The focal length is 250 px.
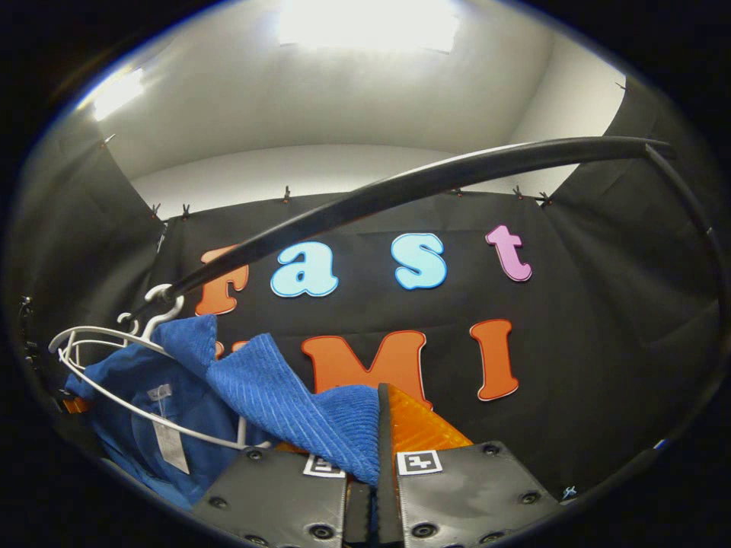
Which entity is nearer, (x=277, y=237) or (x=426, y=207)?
(x=277, y=237)

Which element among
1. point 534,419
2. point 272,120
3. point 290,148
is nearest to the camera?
point 534,419

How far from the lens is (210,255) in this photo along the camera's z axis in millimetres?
914

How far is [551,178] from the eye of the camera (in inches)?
64.26

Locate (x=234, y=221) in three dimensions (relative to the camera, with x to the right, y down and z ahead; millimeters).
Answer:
(-635, -289, 1039)

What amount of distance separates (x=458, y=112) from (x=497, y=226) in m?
2.011

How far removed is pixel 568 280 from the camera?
86.5cm

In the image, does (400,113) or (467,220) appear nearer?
(467,220)

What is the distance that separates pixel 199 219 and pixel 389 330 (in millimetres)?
1148

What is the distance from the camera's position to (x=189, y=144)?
1647 mm

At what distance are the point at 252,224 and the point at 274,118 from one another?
159.4 centimetres

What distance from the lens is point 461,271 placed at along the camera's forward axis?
0.861m

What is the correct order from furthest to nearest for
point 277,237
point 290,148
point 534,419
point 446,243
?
1. point 290,148
2. point 446,243
3. point 534,419
4. point 277,237

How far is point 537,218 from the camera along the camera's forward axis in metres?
1.130

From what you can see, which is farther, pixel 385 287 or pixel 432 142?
pixel 432 142

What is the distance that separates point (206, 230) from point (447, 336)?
1.179 meters

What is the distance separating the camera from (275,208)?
43.27 inches

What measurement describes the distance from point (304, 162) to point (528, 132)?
9.081 feet

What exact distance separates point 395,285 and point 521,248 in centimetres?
65.7

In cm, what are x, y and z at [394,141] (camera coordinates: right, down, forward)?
(31.6, -165.7, 231.0)

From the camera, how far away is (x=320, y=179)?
70.60 inches

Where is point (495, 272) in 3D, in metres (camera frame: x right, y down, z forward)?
(0.511, -0.011, 0.868)

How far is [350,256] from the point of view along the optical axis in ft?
2.972
